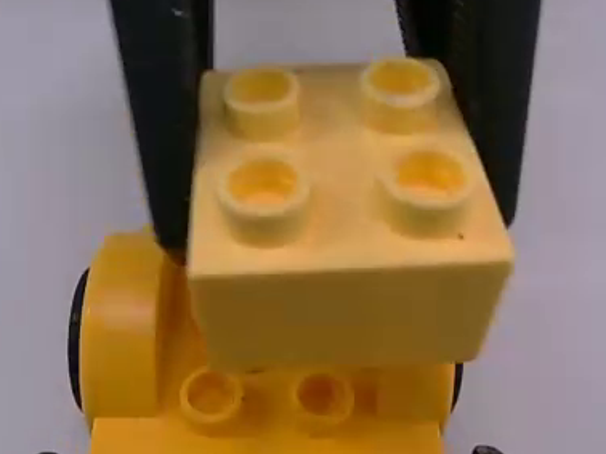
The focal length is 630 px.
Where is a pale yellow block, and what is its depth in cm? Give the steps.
Position in the image: (345, 207)
Endpoints: (189, 219), (498, 208)
Size in the image = √((498 - 189)² + (219 - 208)²) = 309 px
Physical size ≈ 3.2 cm
Depth = focal length × physical size / size in the image = 630 × 3.2 / 309 = 6.5 cm
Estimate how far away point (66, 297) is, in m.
0.133
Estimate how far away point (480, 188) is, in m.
0.065
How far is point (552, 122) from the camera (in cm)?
17.6
